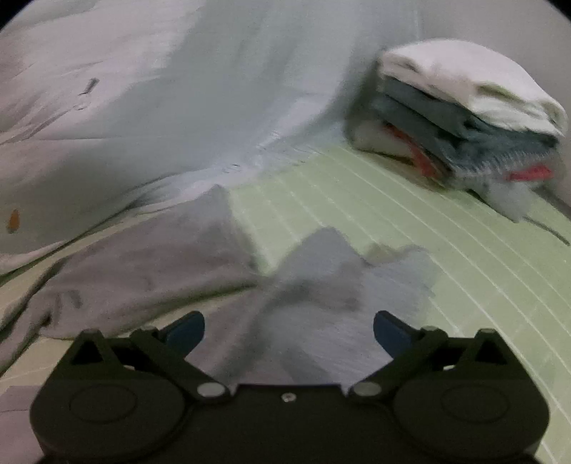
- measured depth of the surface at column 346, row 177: 405 millimeters
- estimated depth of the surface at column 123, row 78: 287 millimeters
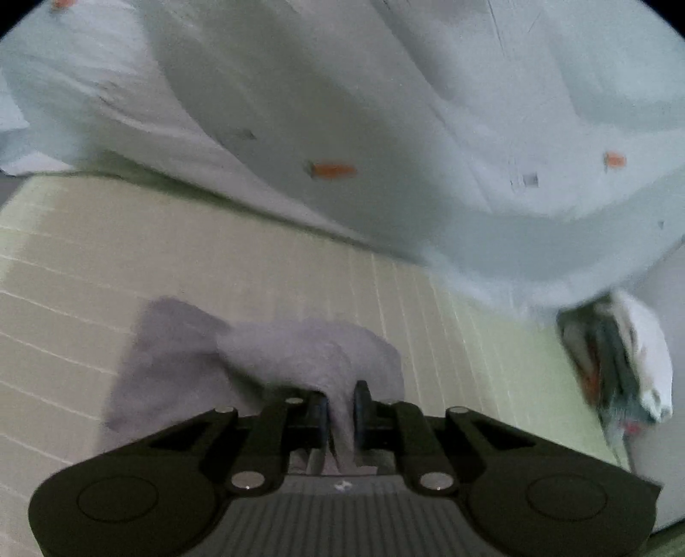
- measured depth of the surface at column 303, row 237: 445 millimeters
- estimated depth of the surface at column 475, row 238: 498 millimeters
